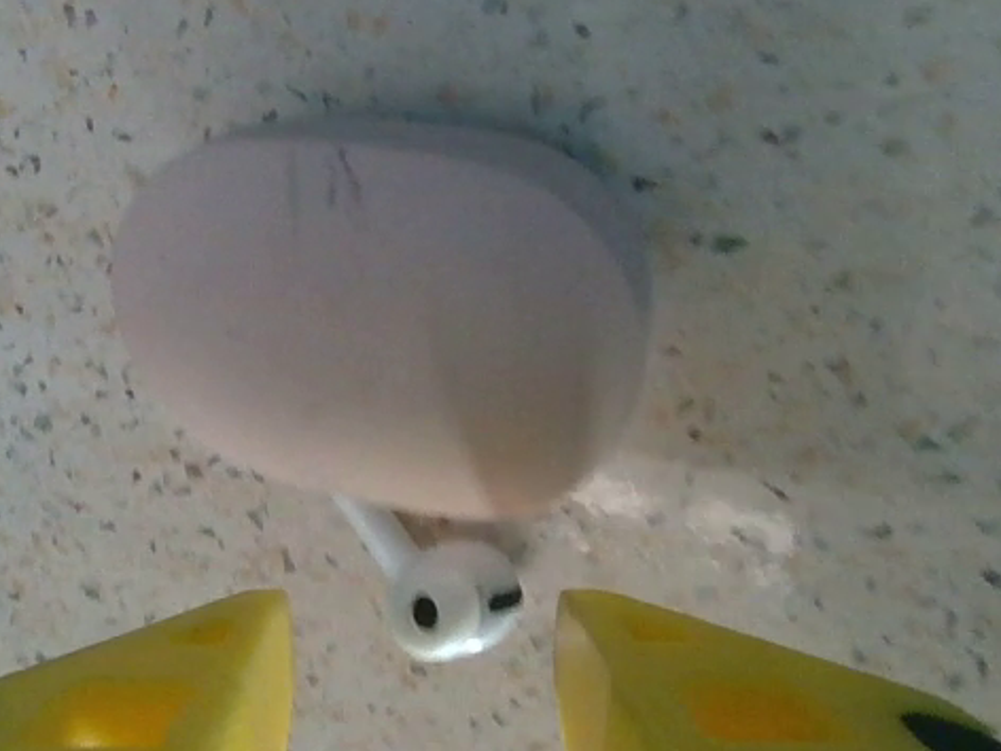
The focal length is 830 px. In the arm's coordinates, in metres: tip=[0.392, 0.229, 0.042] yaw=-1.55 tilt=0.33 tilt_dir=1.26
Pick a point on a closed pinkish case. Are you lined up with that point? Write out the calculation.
Closed pinkish case: pixel (382, 317)
Where the gripper would land: (481, 499)
Gap right in the picture ≈ -0.004 m
Gap up in the picture ≈ 0.036 m
Picture right, in the arm's axes = (cos(yaw), sin(yaw)) = (cos(-1.55), sin(-1.55)) = (0.021, -1.000)
Picture up, in the arm's axes = (-sin(yaw), cos(yaw)) = (1.000, 0.021)
Move = gap right · picture right + gap up · picture up = -0.004 · (0.021, -1.000) + 0.036 · (1.000, 0.021) = (0.036, 0.005) m
New position = tip + move = (0.392, 0.229) + (0.036, 0.005) = (0.428, 0.234) m
Length of the move = √(0.036² + 0.005²) = 0.036 m
Lined up (within 0.02 m)? 0.036 ≥ 0.02, so no
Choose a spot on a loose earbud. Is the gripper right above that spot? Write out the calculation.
Loose earbud: pixel (450, 607)
Where the gripper would land: (481, 499)
Gap right in the picture ≈ -0.001 m
Gap up in the picture ≈ -0.010 m
Picture right, in the arm's axes = (cos(yaw), sin(yaw)) = (cos(-1.55), sin(-1.55)) = (0.021, -1.000)
Picture up, in the arm's axes = (-sin(yaw), cos(yaw)) = (1.000, 0.021)
Move = gap right · picture right + gap up · picture up = -0.001 · (0.021, -1.000) + (-0.010) · (1.000, 0.021) = (-0.010, 0.001) m
New position = tip + move = (0.392, 0.229) + (-0.010, 0.001) = (0.382, 0.230) m
Length of the move = √((-0.010)² + 0.001²) = 0.010 m
Lined up (within 0.02 m)? 0.010 < 0.02, so yes
